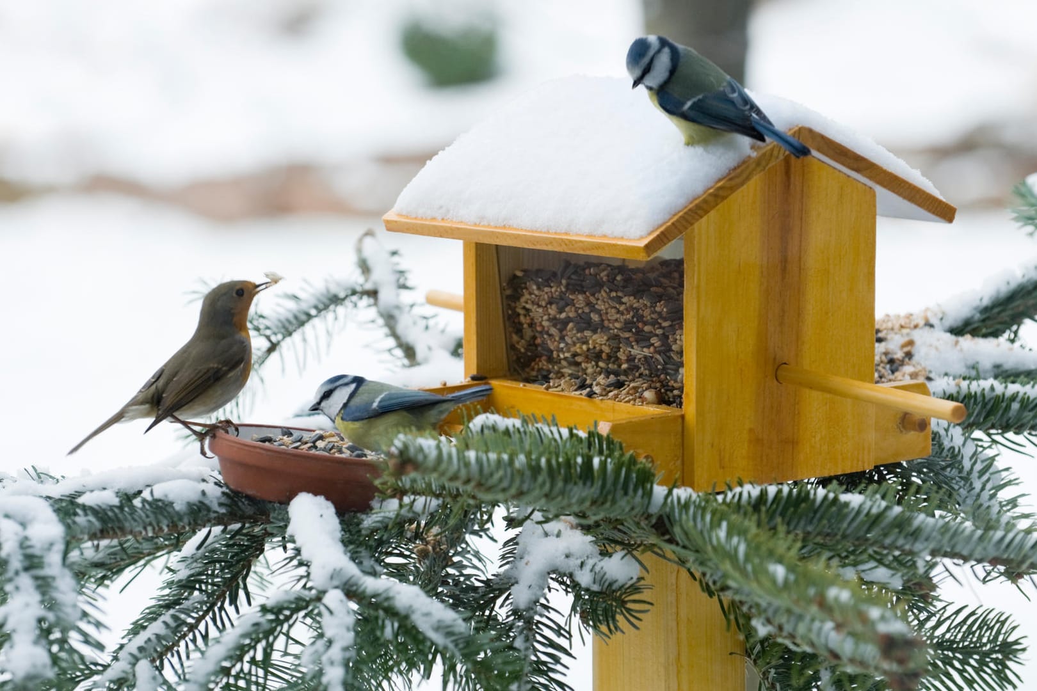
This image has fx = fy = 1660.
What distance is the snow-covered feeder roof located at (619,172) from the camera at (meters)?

0.855 m, roughly.

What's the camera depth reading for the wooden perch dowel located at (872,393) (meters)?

Looks like 0.821 m.

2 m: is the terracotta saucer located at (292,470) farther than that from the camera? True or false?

false

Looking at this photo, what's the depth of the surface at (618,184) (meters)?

The surface at (618,184) sits about 0.846 m away.

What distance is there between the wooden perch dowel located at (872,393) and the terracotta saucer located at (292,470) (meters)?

That's roughly 0.289 m.

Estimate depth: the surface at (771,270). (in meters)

Its depth is about 0.880 m.

